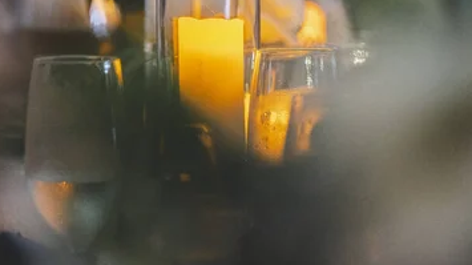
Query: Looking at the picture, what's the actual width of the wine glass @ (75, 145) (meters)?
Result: 0.08 m
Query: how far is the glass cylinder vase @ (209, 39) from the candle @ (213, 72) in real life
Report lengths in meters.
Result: 0.04 m
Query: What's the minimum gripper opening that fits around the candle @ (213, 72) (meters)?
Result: 0.06 m
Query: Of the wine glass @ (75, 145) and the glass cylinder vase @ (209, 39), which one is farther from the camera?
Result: The glass cylinder vase
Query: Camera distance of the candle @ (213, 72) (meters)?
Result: 1.21 m
